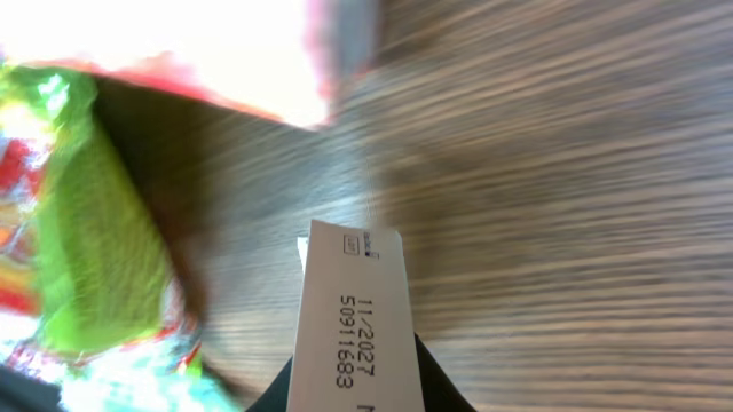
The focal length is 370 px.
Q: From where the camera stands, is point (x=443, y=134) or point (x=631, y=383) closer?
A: Point (x=443, y=134)
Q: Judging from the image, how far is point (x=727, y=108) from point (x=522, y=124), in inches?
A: Approx. 1.3 inches
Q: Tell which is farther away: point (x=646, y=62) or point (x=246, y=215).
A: Point (x=246, y=215)
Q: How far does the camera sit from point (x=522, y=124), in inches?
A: Approx. 3.0 inches
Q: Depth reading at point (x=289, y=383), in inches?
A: Approx. 2.5 inches
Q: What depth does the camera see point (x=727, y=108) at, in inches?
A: Approx. 2.5 inches
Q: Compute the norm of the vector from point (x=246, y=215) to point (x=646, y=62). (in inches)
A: Approx. 4.4 inches
